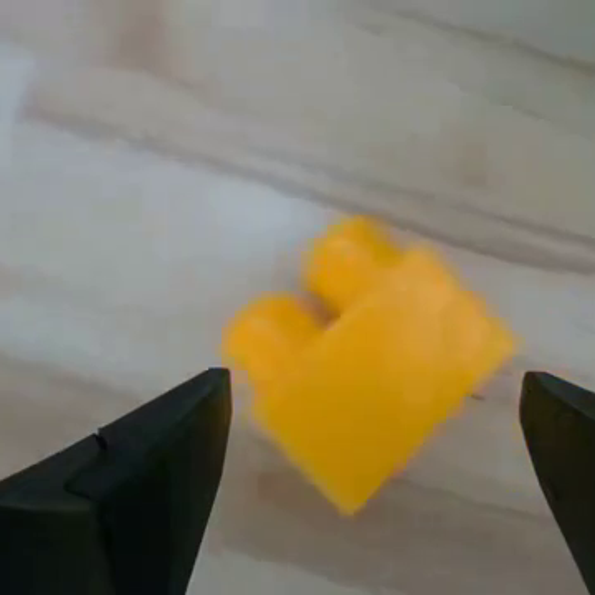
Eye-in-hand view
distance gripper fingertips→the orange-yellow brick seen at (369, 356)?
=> About 2.1 centimetres.
